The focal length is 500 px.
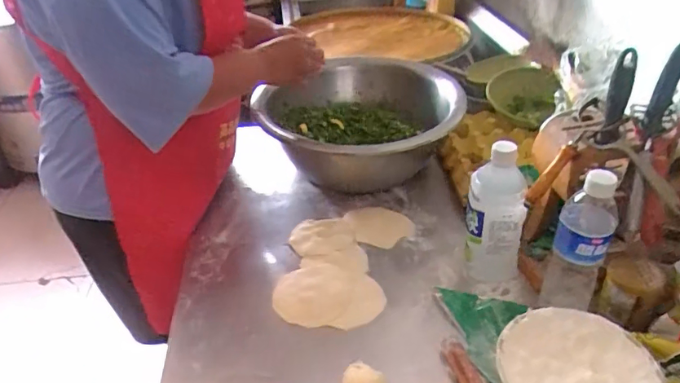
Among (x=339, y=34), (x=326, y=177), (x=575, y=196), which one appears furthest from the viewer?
(x=339, y=34)

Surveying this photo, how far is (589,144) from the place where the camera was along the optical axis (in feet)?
2.128

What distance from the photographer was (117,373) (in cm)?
206.3

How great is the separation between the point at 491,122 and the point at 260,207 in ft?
1.670

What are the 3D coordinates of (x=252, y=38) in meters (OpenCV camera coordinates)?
(-0.179, -0.313, 1.030)

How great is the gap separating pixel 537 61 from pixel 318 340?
0.786m

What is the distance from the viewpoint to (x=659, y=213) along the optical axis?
66.9 centimetres

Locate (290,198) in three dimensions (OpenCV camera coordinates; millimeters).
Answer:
(-96, 13, 980)

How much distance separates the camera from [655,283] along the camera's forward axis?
2.115ft

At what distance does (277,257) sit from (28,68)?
73.96 inches

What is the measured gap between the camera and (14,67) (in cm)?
217.6

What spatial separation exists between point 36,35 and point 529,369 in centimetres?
81.7

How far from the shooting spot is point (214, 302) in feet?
2.516

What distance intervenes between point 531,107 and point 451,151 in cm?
17.4

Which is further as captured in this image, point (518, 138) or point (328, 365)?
point (518, 138)

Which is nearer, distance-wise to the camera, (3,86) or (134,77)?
(134,77)

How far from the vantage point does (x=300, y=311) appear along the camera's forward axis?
74.0 centimetres

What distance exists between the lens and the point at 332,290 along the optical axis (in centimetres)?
76.9

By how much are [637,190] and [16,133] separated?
2552 mm

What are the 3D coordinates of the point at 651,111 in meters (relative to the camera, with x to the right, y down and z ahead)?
(0.391, -0.101, 0.633)

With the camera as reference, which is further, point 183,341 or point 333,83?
point 333,83

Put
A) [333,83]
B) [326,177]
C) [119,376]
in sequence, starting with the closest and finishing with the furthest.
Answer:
[326,177], [333,83], [119,376]

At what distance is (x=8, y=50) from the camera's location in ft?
7.024
